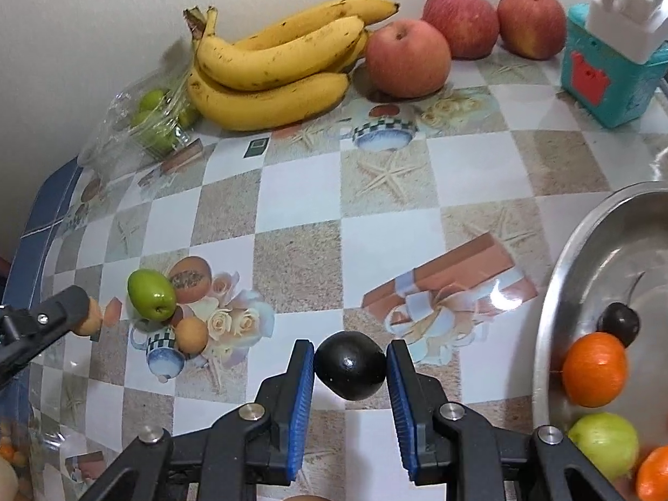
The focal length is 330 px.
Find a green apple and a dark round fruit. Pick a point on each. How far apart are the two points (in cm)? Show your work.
Green apple: at (605, 445), depth ~ 10.1 cm
Dark round fruit: at (351, 373), depth ~ 11.3 cm
Gap across the image ~ 12.7 cm
Depth gap = 11.3 - 10.1 = 1.2 cm
Total distance = sqrt(gap across the image**2 + depth gap**2) = sqrt(12.7**2 + 1.2**2) = 12.8 cm
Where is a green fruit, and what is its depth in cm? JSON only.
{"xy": [151, 295], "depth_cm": 21.4}
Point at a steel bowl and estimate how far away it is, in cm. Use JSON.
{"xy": [553, 304], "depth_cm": 13.9}
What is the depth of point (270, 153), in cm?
26.8
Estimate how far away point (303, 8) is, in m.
0.28
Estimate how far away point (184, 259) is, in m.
0.25
